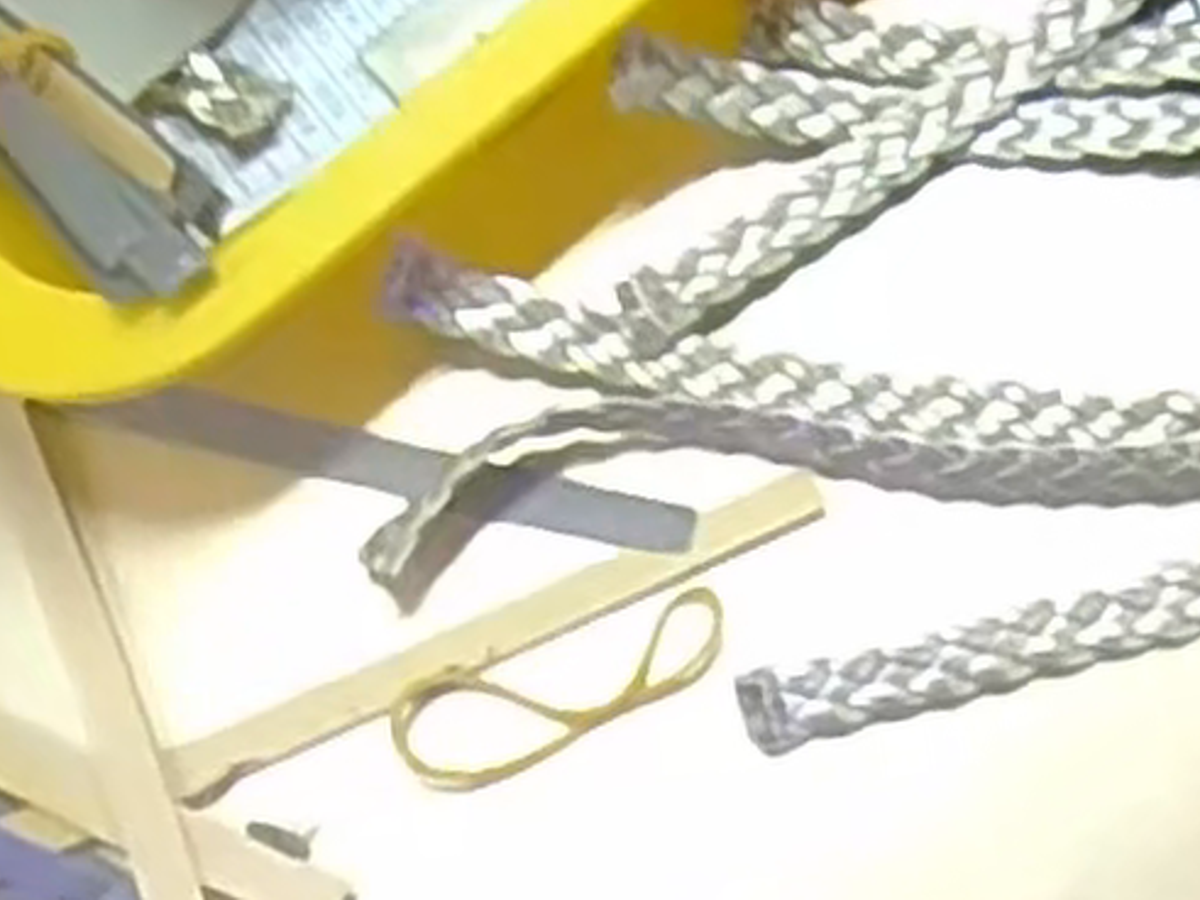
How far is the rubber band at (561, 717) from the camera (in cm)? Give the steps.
Endpoints: (395, 752), (723, 638)
True span ≈ 5.5 cm
Span in the image = √((723 - 395)² + (752 - 638)²) = 347 px
Focal length ≈ 1880 px
Depth = focal length · true span / span in the image = 1880 · 5.5 / 347 = 29.8 cm
